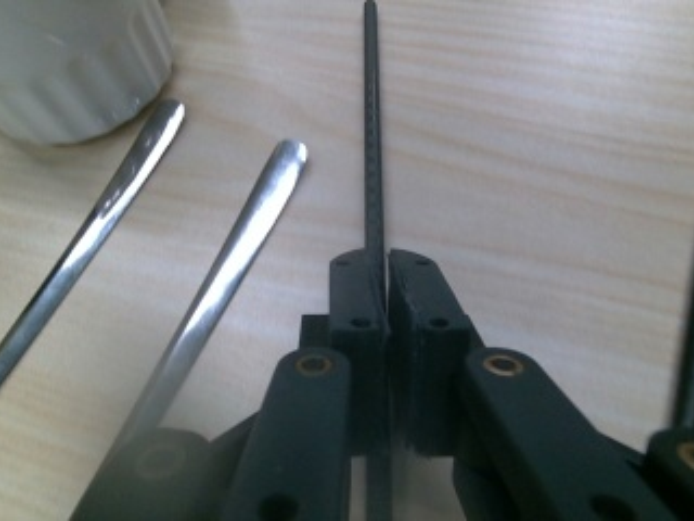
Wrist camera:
What's the distance to the wooden table at (549, 120) from the camera position, in inches? Use a full sentence. -> The camera is separated from the wooden table at (549, 120) by 5.4 inches.
Camera distance of point (309, 198), in inches? Use a full sentence. -> Seen from the camera, point (309, 198) lies at a depth of 5.1 inches.
what is distance of the thin black chopstick at (374, 131) to the camera
(Unit: inches) Use a full sentence. -> The thin black chopstick at (374, 131) sits 5.4 inches from the camera.
So is point (428, 463) further from the camera than 5 inches, would you say? -> no
Quick one: depth of point (228, 179), in inches? Use a full sentence. -> The camera depth at point (228, 179) is 5.3 inches.
Which is the closer of the two, point (361, 74) or point (35, 476)? Use a full sentence. -> Of point (35, 476) and point (361, 74), the one nearer the lens is point (35, 476).
Given point (309, 126) and point (322, 361), return the one farther from the camera. Use a full sentence. -> Comparing how far point (309, 126) and point (322, 361) are from the camera, the farther is point (309, 126).
